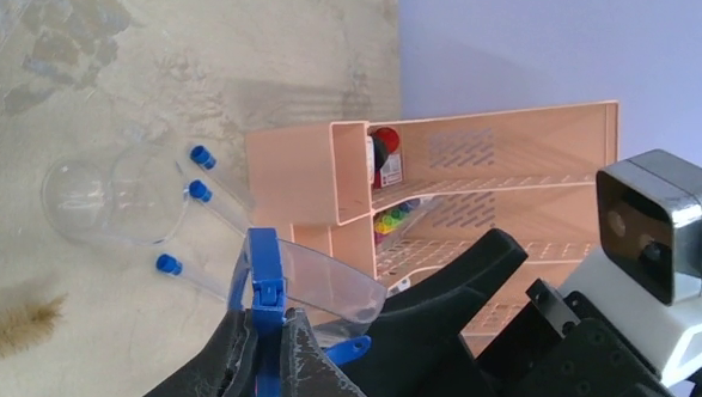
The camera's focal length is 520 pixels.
How far is point (664, 342) from where the picture was taken in cm? -> 18.2 centimetres
depth from camera for point (486, 146)
Answer in cm. -> 66.8 centimetres
Point (254, 350) and point (575, 350): which one is nearer to the camera? -> point (254, 350)
Please report the distance between the lens and point (169, 346). Answer in cm. -> 37.0 centimetres
If I drew a straight line from point (169, 346) to point (486, 146), how long would it be in cm? -> 46.0 centimetres
What's the camera's distance to point (104, 103) in cm? -> 32.8 centimetres
Looking at this photo, what's the depth of point (80, 292) in cm? -> 30.6 centimetres
